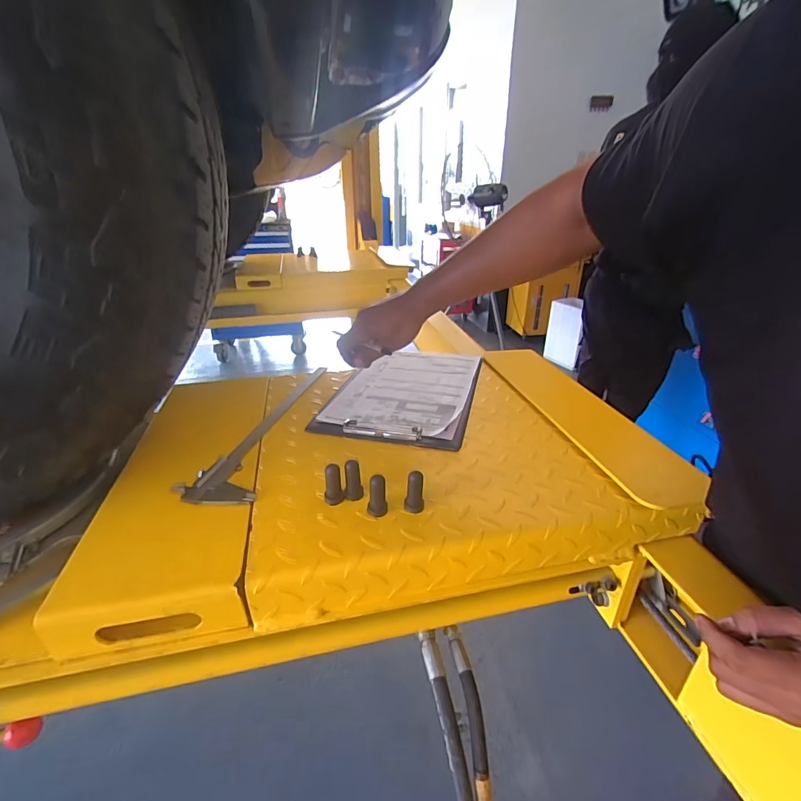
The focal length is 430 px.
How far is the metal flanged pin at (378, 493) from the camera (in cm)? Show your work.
Endpoints: (377, 474), (377, 517)
Actual span ≈ 4.8 cm
Span in the image = 517 - 474 = 43 px
Distance = focal length * actual span / span in the image = 430 * 4.8 / 43 = 48.0 cm
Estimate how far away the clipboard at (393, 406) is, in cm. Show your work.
Endpoints: (309, 422), (462, 442)
Actual span ≈ 27.3 cm
Span in the image = sqrt((462 - 309)^2 + (442 - 422)^2) = 154 px
Distance = focal length * actual span / span in the image = 430 * 27.3 / 154 = 76.2 cm
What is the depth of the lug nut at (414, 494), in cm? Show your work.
Endpoints: (414, 470), (413, 514)
Actual span ≈ 4.8 cm
Span in the image = sqrt((414 - 413)^2 + (514 - 470)^2) = 44 px
Distance = focal length * actual span / span in the image = 430 * 4.8 / 44 = 46.9 cm
